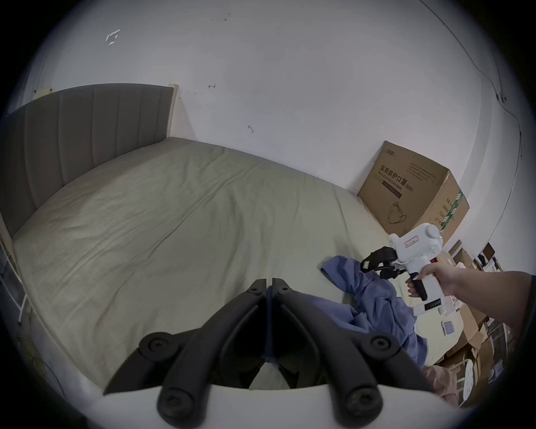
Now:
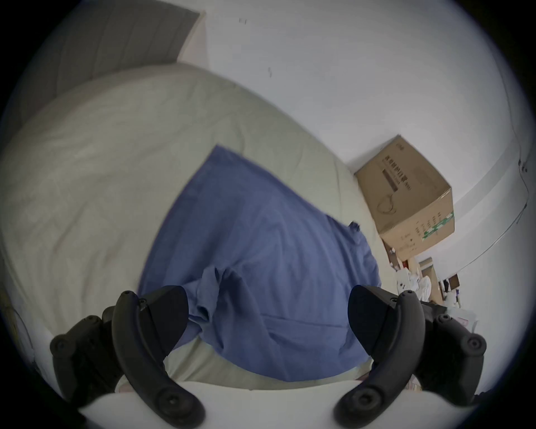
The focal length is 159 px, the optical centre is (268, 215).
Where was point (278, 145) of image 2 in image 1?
[274, 200]
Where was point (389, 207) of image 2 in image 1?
[399, 215]
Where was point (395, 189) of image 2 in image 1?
[399, 195]
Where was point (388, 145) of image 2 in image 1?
[379, 155]
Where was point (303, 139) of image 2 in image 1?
[297, 183]
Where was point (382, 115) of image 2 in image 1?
[363, 129]
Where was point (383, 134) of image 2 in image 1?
[371, 146]
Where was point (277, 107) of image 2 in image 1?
[267, 157]
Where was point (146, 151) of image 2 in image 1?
[160, 240]
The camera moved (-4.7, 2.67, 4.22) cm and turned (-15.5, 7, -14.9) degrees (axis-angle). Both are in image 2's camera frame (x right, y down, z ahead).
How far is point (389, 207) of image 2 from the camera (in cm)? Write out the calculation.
Same point in image 1: (399, 215)
Lens distortion: too large to triangulate
Depth ≈ 73.4 cm
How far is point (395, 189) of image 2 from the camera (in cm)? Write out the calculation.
Same point in image 1: (399, 195)
Lens distortion: too large to triangulate
Depth ≈ 73.1 cm
